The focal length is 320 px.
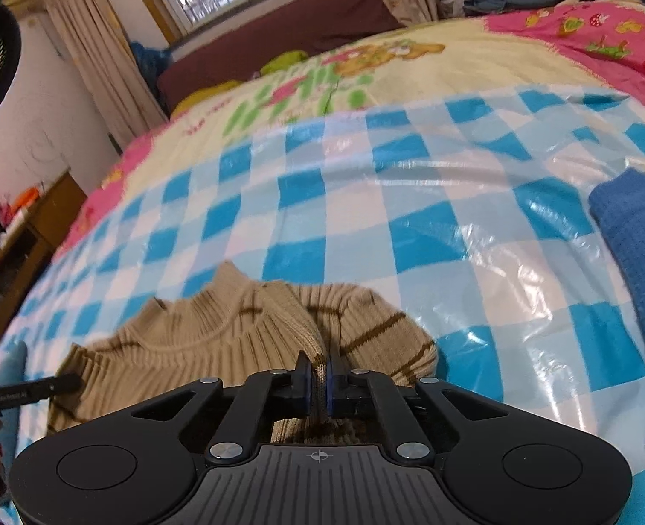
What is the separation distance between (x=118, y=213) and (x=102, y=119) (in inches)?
84.09

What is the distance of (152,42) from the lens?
5.427 feet

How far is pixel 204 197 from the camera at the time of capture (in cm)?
42.1

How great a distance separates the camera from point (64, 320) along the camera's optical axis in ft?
1.22

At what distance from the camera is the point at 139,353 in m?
0.26

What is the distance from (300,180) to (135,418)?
308 mm

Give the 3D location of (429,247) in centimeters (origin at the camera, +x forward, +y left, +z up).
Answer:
(22.5, -7.9, 1.1)

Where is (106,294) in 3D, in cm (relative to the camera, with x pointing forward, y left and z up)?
(37.3, 30.6, -4.1)

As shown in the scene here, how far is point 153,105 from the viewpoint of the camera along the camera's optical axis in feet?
6.00

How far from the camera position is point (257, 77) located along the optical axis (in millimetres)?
1545

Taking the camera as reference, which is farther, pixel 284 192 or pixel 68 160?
pixel 68 160

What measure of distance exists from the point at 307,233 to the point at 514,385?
208mm

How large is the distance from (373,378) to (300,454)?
44 mm

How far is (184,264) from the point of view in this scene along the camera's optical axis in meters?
0.35

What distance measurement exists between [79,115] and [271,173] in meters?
2.34

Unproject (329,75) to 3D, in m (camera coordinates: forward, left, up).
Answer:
(0.636, -0.016, 0.426)

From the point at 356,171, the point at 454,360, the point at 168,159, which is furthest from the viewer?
the point at 168,159

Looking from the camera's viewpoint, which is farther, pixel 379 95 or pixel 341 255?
pixel 379 95

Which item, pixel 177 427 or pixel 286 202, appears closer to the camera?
pixel 177 427

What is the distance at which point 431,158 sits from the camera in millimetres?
268

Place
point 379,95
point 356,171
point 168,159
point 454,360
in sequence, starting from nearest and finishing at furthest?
point 454,360, point 356,171, point 379,95, point 168,159

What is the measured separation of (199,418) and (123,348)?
265 millimetres

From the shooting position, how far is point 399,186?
0.895ft
